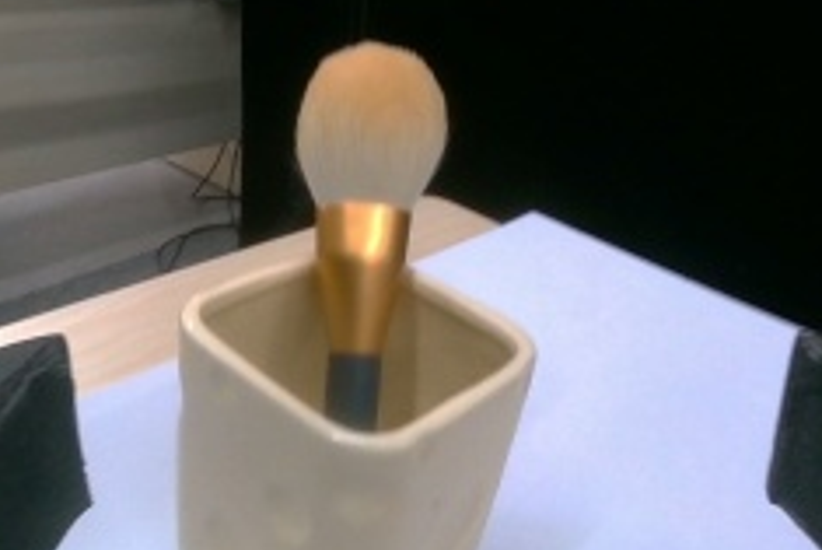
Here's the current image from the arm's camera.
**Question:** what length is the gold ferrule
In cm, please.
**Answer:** Roughly 4.4 centimetres

